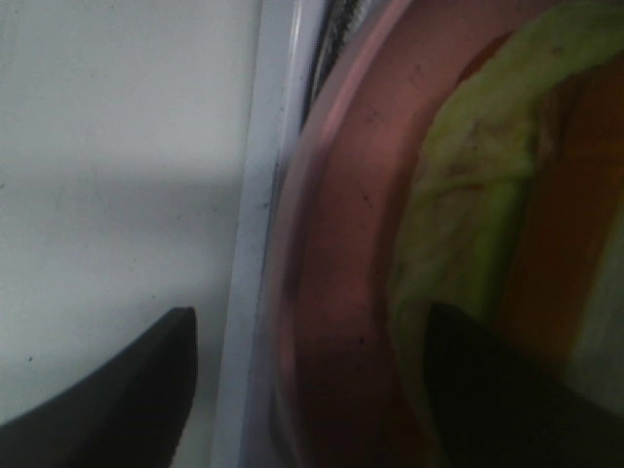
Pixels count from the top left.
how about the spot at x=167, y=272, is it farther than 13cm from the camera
Yes
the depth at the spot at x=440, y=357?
Approx. 11.0cm
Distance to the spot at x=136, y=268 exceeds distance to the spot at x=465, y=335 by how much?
Approx. 7.9cm
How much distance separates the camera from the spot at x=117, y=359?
Approx. 9.0cm
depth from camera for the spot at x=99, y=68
Approx. 15.8cm
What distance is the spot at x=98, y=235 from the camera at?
Approx. 17.0cm
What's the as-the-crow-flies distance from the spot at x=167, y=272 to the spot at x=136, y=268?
Approx. 1.1cm
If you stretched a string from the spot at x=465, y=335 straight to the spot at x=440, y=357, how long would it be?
Approx. 1.4cm
